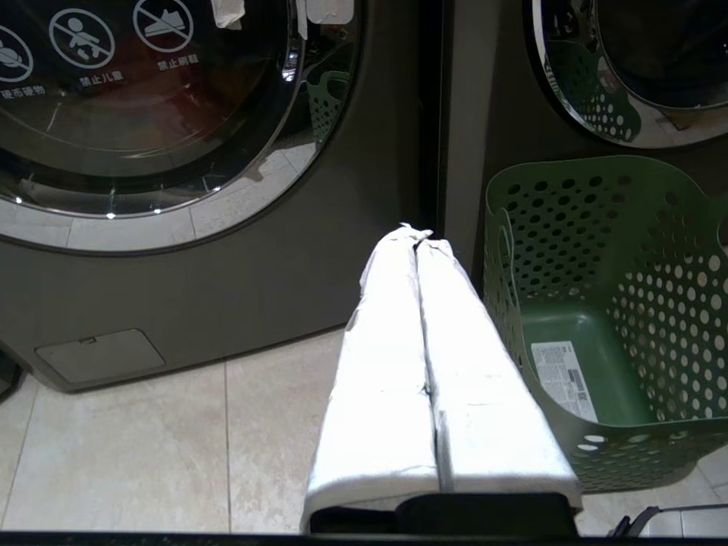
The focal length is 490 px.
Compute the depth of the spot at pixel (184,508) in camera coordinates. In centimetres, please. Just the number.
71.4
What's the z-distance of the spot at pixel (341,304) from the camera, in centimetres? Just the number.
83.9
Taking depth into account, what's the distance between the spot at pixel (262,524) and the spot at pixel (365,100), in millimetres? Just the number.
590
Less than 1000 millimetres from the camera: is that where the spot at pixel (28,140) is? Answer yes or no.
Yes.
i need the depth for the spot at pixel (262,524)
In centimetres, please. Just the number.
69.2
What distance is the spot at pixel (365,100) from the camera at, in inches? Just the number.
23.0
